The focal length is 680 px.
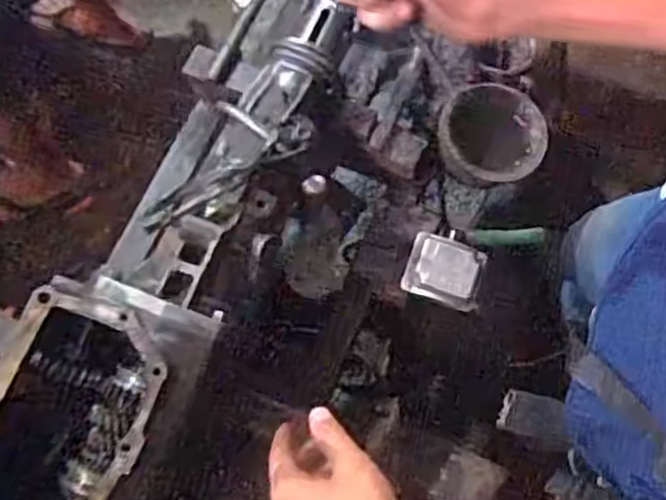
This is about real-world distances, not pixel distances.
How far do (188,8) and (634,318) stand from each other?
1429mm

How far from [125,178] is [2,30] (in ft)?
1.270

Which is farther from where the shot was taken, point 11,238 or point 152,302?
point 11,238

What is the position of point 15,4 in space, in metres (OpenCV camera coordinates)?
(-0.652, -0.521, 1.543)

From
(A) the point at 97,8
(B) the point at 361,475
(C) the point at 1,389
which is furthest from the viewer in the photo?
(A) the point at 97,8

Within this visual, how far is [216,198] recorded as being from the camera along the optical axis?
679 mm

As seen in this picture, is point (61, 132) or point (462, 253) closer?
point (462, 253)

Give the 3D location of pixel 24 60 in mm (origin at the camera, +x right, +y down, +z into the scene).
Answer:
(-640, -406, 1562)

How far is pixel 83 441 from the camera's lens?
0.675 meters

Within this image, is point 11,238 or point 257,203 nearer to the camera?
point 257,203

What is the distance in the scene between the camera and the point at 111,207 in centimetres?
168.5

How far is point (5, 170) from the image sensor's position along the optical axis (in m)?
1.596

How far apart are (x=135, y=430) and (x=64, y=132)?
46.04 inches

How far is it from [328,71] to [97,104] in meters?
1.050

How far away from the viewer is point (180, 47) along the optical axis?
1640mm

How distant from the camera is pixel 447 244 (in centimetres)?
77.7

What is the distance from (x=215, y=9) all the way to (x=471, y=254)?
114.7cm

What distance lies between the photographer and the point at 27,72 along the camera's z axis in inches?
61.81

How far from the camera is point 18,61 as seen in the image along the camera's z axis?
155.7 cm

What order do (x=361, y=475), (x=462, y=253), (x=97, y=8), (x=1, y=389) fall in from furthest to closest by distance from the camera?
(x=97, y=8), (x=462, y=253), (x=1, y=389), (x=361, y=475)

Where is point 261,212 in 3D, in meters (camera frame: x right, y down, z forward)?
(-0.066, -0.038, 0.700)

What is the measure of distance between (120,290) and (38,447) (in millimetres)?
153

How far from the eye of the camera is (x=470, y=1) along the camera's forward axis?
1.130 ft
